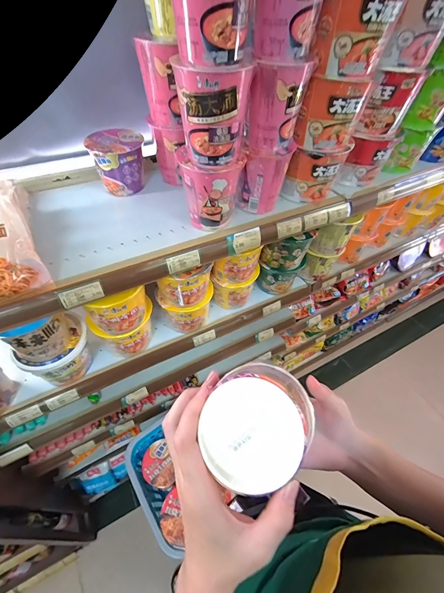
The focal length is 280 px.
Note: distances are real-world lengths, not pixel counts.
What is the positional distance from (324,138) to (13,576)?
4.794 ft

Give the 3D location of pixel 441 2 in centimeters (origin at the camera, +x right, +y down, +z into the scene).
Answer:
(32.8, -43.9, 42.5)

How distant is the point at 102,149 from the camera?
1.668 ft

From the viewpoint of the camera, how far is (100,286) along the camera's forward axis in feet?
1.44

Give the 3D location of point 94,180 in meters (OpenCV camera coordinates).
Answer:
(-0.271, -0.245, 0.605)

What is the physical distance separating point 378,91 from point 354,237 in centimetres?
35.6

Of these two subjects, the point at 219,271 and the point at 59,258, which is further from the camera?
the point at 219,271

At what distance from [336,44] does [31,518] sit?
120.5 centimetres

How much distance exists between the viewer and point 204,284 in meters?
0.60

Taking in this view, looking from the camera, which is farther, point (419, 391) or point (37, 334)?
point (419, 391)

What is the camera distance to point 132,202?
581 mm

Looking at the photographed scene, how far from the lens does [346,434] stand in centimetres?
31.7

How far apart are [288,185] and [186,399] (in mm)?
485

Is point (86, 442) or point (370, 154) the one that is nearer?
point (370, 154)

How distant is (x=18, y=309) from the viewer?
400mm

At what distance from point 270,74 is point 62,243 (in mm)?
406

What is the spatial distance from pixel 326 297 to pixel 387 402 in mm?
895

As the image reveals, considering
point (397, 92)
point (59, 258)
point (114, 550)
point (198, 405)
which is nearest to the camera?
point (198, 405)

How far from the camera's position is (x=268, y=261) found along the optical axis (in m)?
0.70

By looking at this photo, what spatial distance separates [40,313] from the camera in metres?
0.42

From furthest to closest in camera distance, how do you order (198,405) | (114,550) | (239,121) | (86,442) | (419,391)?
(419,391) > (114,550) > (86,442) > (239,121) > (198,405)

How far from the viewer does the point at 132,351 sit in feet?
2.08

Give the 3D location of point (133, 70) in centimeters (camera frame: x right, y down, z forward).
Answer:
(-15.7, -39.8, 50.3)
